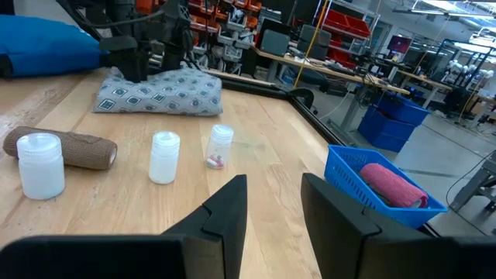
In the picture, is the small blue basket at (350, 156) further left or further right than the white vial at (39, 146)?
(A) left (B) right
B
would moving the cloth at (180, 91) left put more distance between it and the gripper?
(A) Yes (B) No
A
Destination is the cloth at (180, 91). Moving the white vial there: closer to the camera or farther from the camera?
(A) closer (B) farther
B
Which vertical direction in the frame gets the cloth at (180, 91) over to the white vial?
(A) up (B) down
B
